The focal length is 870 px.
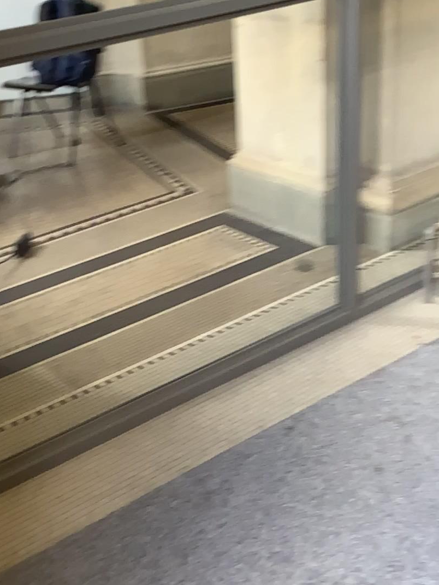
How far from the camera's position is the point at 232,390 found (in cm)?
270

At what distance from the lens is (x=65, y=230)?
4.03m

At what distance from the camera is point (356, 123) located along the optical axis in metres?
2.82

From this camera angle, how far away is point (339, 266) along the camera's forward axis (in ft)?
9.83

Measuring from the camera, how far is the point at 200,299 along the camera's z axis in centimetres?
330

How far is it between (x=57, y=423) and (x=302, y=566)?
878mm

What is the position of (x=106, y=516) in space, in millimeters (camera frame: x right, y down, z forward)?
(-290, 573, 2219)

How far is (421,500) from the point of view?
222 centimetres

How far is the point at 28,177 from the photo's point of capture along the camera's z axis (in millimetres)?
4814

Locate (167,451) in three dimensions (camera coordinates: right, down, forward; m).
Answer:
(-0.15, 0.45, 2.46)

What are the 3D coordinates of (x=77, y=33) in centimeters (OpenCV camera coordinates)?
(-34, -62, 205)

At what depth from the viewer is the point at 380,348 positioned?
9.47 feet

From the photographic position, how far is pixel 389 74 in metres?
3.43

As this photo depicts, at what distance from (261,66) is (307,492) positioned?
80.8 inches
